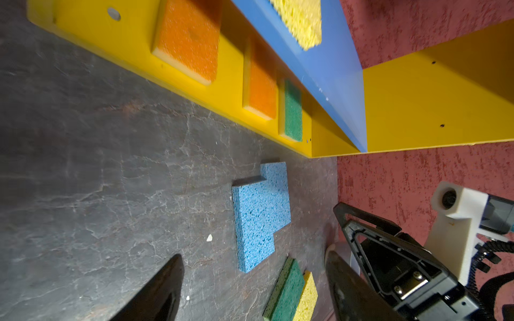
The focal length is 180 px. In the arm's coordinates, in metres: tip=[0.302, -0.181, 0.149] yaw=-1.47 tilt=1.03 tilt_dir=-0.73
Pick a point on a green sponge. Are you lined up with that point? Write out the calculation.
Green sponge: at (290, 124)
Going straight down, the gripper lands at: (143, 228)
Error right in the picture ≈ 0.249 m
Error up in the picture ≈ 0.161 m
Picture right, in the arm's axes = (cos(yaw), sin(yaw)) = (cos(-1.47), sin(-1.47)) = (0.101, -0.995)
Picture up, in the arm's axes = (-sin(yaw), cos(yaw)) = (0.995, 0.101)
Move = error right * picture right + error up * picture up = 0.249 * (0.101, -0.995) + 0.161 * (0.995, 0.101) = (0.185, -0.231) m
Target = tip + move = (0.302, -0.181) + (0.185, -0.231) = (0.487, -0.412) m
Distance to move = sqrt(0.185^2 + (-0.231)^2) = 0.296 m
Lined up (within 0.02 m)? 0.296 >= 0.02, so no
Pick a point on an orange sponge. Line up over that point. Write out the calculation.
Orange sponge: at (186, 40)
Going straight down, the gripper lands at: (143, 228)
Error right in the picture ≈ 0.014 m
Error up in the picture ≈ 0.187 m
Picture right, in the arm's axes = (cos(yaw), sin(yaw)) = (cos(-1.47), sin(-1.47)) = (0.101, -0.995)
Picture up, in the arm's axes = (-sin(yaw), cos(yaw)) = (0.995, 0.101)
Move = error right * picture right + error up * picture up = 0.014 * (0.101, -0.995) + 0.187 * (0.995, 0.101) = (0.187, 0.005) m
Target = tip + move = (0.302, -0.181) + (0.187, 0.005) = (0.489, -0.176) m
Distance to move = sqrt(0.187^2 + 0.005^2) = 0.187 m
Lined up already (within 0.02 m)? 0.187 >= 0.02, so no
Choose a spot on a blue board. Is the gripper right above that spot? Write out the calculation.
Blue board: at (327, 68)
Going straight down, the gripper lands at: (143, 228)
Error right in the picture ≈ 0.135 m
Error up in the picture ≈ 0.172 m
Picture right, in the arm's axes = (cos(yaw), sin(yaw)) = (cos(-1.47), sin(-1.47)) = (0.101, -0.995)
Picture up, in the arm's axes = (-sin(yaw), cos(yaw)) = (0.995, 0.101)
Move = error right * picture right + error up * picture up = 0.135 * (0.101, -0.995) + 0.172 * (0.995, 0.101) = (0.185, -0.117) m
Target = tip + move = (0.302, -0.181) + (0.185, -0.117) = (0.487, -0.298) m
Distance to move = sqrt(0.185^2 + (-0.117)^2) = 0.219 m
Lined up (within 0.02 m)? 0.219 >= 0.02, so no
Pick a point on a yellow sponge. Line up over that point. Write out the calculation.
Yellow sponge: at (309, 293)
Going straight down, the gripper lands at: (143, 228)
Error right in the picture ≈ 0.359 m
Error up in the picture ≈ -0.188 m
Picture right, in the arm's axes = (cos(yaw), sin(yaw)) = (cos(-1.47), sin(-1.47)) = (0.101, -0.995)
Picture up, in the arm's axes = (-sin(yaw), cos(yaw)) = (0.995, 0.101)
Move = error right * picture right + error up * picture up = 0.359 * (0.101, -0.995) + (-0.188) * (0.995, 0.101) = (-0.151, -0.376) m
Target = tip + move = (0.302, -0.181) + (-0.151, -0.376) = (0.151, -0.557) m
Distance to move = sqrt((-0.151)^2 + (-0.376)^2) = 0.405 m
Lined up already (within 0.02 m)? 0.405 >= 0.02, so no
